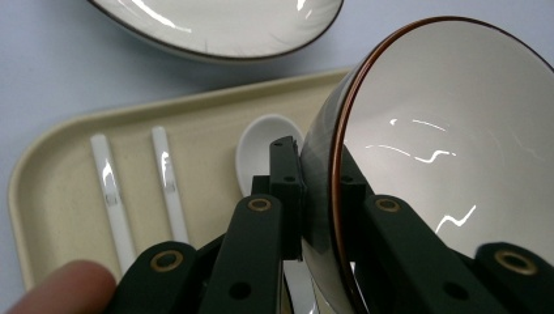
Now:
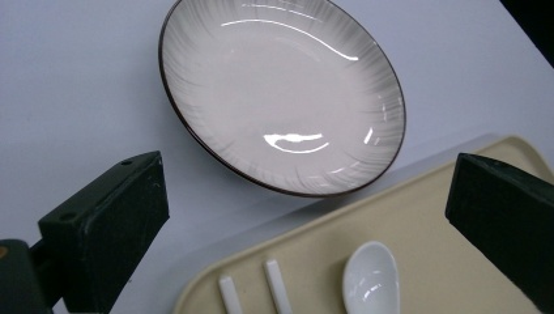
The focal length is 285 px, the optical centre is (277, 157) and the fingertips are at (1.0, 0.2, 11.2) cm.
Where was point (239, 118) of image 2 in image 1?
out of view
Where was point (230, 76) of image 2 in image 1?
out of view
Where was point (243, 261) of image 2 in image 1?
[126, 126]
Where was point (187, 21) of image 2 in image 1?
out of view
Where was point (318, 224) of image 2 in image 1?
[219, 96]
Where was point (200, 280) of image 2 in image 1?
[63, 132]
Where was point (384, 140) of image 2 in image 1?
[318, 12]
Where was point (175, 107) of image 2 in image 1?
out of view
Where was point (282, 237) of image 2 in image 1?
[172, 102]
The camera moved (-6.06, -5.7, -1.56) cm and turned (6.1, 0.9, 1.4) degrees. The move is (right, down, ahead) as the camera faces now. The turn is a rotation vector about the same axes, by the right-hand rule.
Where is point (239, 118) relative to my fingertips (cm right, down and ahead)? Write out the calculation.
Same point in image 1: out of view, so can't triangulate
Depth ≈ 19.4 cm
Right of the camera = (x - centre x) · depth / focal length = (239 - 277) · 19.4 / 285 = -2.6 cm
Down from the camera = (y - centre y) · depth / focal length = (118 - 157) · 19.4 / 285 = -2.7 cm
Offset = (right, down, depth) - fingertips = (-2.6, -2.7, 19.4) - (1.0, 0.2, 11.2) = (-3.6, -2.9, 8.2) cm
Would the fingertips close on that exact spot? no
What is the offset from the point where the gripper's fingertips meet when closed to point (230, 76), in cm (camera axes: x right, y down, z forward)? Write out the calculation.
Same point in image 1: out of view, so can't triangulate
Depth ≈ 20.6 cm
Right of the camera = (x - centre x) · depth / focal length = (230 - 277) · 20.6 / 285 = -3.4 cm
Down from the camera = (y - centre y) · depth / focal length = (76 - 157) · 20.6 / 285 = -5.9 cm
Offset = (right, down, depth) - fingertips = (-3.4, -5.9, 20.6) - (1.0, 0.2, 11.2) = (-4.4, -6.1, 9.4) cm
Would the fingertips close on that exact spot? no
